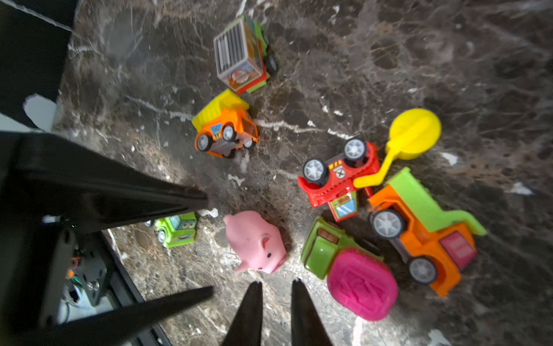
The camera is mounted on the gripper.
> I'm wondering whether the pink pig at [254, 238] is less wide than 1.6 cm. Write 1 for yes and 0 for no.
0
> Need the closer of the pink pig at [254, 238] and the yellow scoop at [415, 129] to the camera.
yellow scoop
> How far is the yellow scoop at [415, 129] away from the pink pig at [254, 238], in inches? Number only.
4.1
